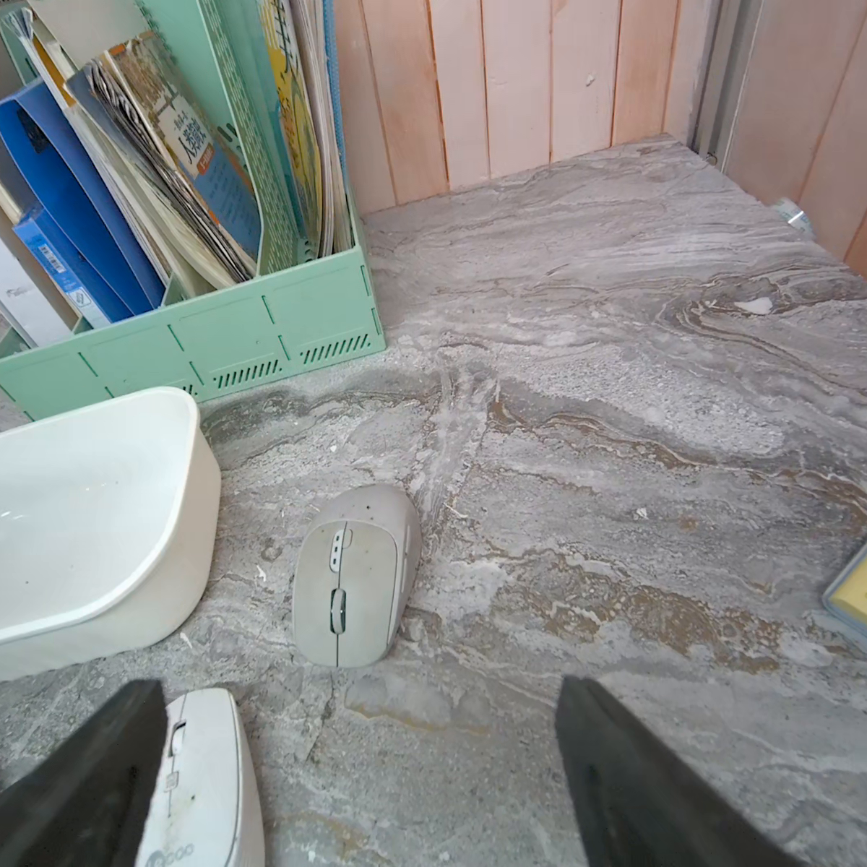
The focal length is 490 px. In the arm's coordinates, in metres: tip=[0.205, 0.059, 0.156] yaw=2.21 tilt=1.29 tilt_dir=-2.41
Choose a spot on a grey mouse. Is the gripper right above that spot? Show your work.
Grey mouse: pixel (360, 549)
Where the gripper would land: (485, 846)
Offset right in the image ≈ -0.043 m
Offset up in the image ≈ 0.113 m
Image right, in the arm's axes = (cos(yaw), sin(yaw)) = (cos(2.21), sin(2.21)) = (-0.597, 0.803)
Image up, in the arm's axes = (-sin(yaw), cos(yaw)) = (-0.803, -0.597)
Move = offset right × image right + offset up × image up = -0.043 × (-0.597, 0.803) + 0.113 × (-0.803, -0.597) = (-0.065, -0.102) m
New position = tip + move = (0.205, 0.059) + (-0.065, -0.102) = (0.140, -0.043) m
Length of the move = √((-0.065)² + (-0.102)²) = 0.121 m
Lined up (within 0.02 m)? 0.121 ≥ 0.02, so no
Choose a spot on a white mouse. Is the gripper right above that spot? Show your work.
White mouse: pixel (201, 829)
Where the gripper would land: (485, 846)
Offset right in the image ≈ -0.109 m
Offset up in the image ≈ 0.004 m
Image right, in the arm's axes = (cos(yaw), sin(yaw)) = (cos(2.21), sin(2.21)) = (-0.597, 0.803)
Image up, in the arm's axes = (-sin(yaw), cos(yaw)) = (-0.803, -0.597)
Move = offset right × image right + offset up × image up = -0.109 × (-0.597, 0.803) + 0.004 × (-0.803, -0.597) = (0.062, -0.090) m
New position = tip + move = (0.205, 0.059) + (0.062, -0.090) = (0.267, -0.031) m
Length of the move = √(0.062² + (-0.090)²) = 0.109 m
Lined up (within 0.02 m)? 0.109 ≥ 0.02, so no
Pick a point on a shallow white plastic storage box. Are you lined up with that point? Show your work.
Shallow white plastic storage box: pixel (28, 561)
Where the gripper would land: (485, 846)
Offset right in the image ≈ -0.316 m
Offset up in the image ≈ 0.166 m
Image right, in the arm's axes = (cos(yaw), sin(yaw)) = (cos(2.21), sin(2.21)) = (-0.597, 0.803)
Image up, in the arm's axes = (-sin(yaw), cos(yaw)) = (-0.803, -0.597)
Move = offset right × image right + offset up × image up = -0.316 × (-0.597, 0.803) + 0.166 × (-0.803, -0.597) = (0.055, -0.353) m
New position = tip + move = (0.205, 0.059) + (0.055, -0.353) = (0.260, -0.294) m
Length of the move = √(0.055² + (-0.353)²) = 0.357 m
Lined up (within 0.02 m)? 0.357 ≥ 0.02, so no
